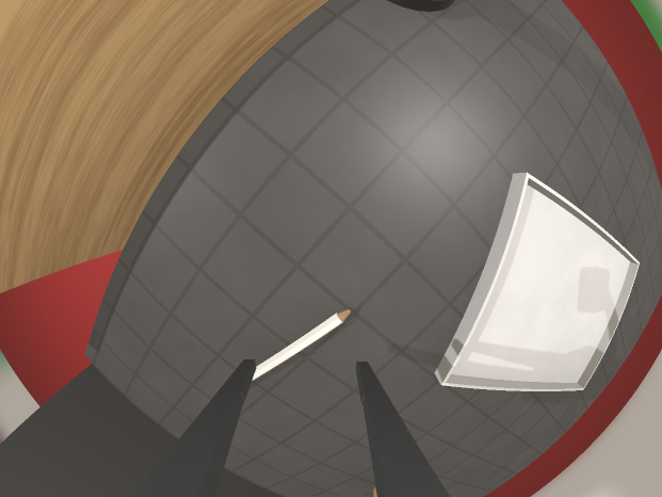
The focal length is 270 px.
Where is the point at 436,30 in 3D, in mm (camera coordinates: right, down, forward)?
(87, -178, 155)

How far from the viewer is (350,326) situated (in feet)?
0.66

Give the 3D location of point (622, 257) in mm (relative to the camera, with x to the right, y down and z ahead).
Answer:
(363, 12, 190)

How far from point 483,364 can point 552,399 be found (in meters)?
0.18

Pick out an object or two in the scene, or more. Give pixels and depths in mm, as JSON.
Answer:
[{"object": "pencil", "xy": [302, 342], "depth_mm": 195}, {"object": "tray", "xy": [541, 299], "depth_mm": 197}]

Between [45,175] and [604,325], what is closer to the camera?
[45,175]

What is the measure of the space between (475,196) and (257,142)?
168mm

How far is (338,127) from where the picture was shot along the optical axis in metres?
0.17

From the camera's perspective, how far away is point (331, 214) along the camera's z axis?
0.608 feet

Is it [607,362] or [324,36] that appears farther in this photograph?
[607,362]

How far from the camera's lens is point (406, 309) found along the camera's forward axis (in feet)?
0.65

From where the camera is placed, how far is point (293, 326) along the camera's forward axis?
0.20m

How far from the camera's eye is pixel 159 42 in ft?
0.60

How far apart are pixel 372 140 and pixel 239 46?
0.30m

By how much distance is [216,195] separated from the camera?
18.2cm

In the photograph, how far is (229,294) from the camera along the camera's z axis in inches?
7.74

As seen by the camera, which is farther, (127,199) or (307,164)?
(127,199)

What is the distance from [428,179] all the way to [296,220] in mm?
99
